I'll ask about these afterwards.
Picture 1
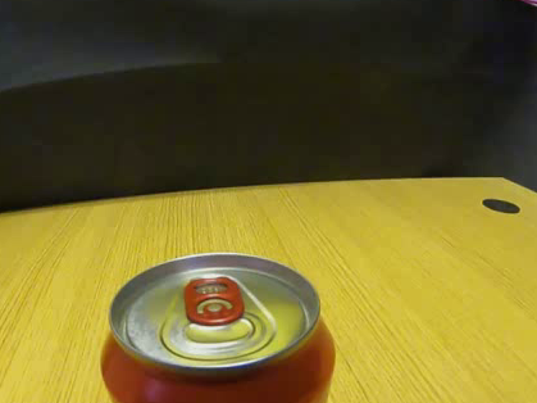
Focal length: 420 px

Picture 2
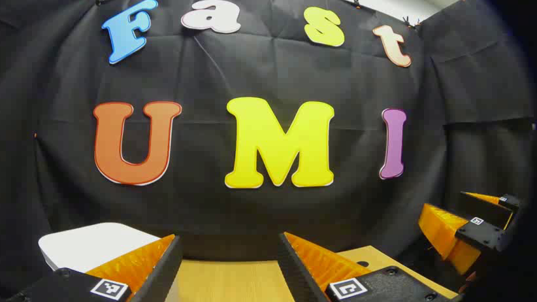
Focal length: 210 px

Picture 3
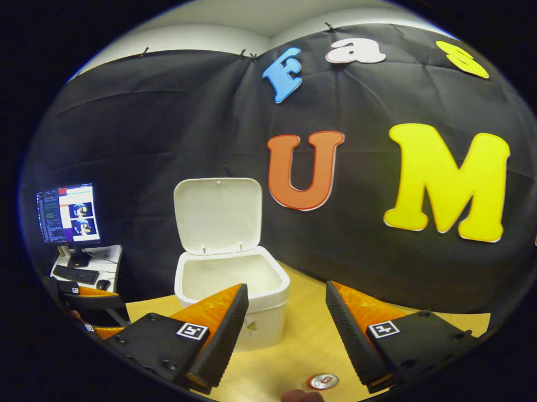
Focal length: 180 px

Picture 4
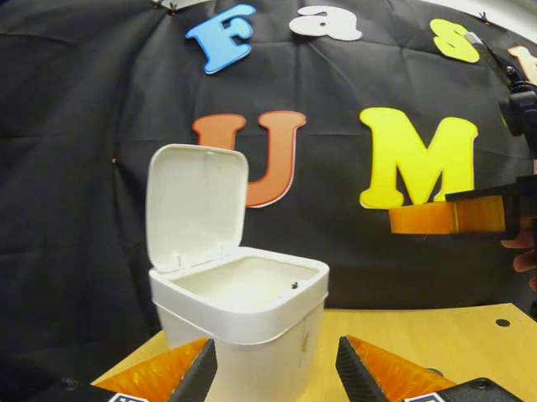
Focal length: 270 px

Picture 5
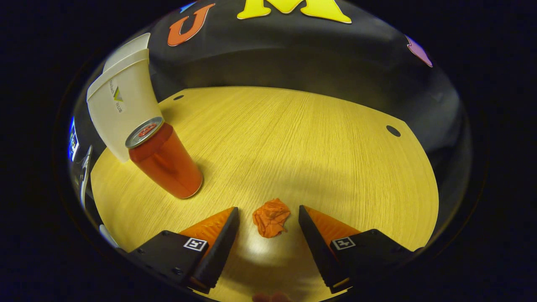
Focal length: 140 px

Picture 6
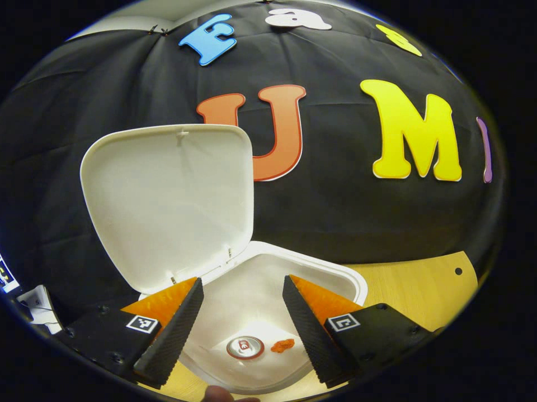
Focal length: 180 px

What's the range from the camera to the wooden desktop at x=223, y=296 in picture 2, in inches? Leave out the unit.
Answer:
17.1
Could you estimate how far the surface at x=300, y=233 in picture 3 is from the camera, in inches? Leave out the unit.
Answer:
22.3
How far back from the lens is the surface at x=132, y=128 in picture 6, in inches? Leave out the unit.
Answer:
17.3
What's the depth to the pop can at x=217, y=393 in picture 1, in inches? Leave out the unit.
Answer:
3.1
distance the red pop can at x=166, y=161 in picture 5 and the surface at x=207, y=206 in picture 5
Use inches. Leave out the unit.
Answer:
3.2
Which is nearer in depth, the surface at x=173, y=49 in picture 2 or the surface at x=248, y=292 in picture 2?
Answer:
surface at x=248, y=292 in picture 2
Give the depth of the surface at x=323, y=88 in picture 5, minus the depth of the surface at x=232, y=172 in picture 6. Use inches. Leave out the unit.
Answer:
6.6
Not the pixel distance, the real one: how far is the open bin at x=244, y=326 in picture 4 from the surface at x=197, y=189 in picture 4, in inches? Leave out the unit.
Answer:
8.7
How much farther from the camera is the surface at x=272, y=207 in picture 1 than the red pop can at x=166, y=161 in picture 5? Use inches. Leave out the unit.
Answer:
14.3
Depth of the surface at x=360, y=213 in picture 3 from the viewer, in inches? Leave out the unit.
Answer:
16.3
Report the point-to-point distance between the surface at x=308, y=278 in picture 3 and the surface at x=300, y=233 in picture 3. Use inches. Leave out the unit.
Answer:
9.5
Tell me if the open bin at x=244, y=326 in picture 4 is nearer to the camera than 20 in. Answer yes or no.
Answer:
Yes
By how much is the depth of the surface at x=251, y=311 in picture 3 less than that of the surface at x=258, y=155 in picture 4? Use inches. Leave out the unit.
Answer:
17.2
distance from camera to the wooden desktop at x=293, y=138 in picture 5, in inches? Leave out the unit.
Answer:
9.0
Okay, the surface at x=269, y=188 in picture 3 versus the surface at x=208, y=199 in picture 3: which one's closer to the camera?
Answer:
surface at x=208, y=199 in picture 3
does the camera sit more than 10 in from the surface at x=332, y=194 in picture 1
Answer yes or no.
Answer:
Yes
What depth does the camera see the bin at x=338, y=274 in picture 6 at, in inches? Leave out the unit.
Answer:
7.1
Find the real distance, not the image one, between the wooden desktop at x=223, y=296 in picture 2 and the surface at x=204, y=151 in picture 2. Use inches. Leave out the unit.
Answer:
18.8
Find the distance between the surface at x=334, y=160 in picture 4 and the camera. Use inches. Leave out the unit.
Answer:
24.6
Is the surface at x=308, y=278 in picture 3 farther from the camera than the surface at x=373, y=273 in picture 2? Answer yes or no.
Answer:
Yes
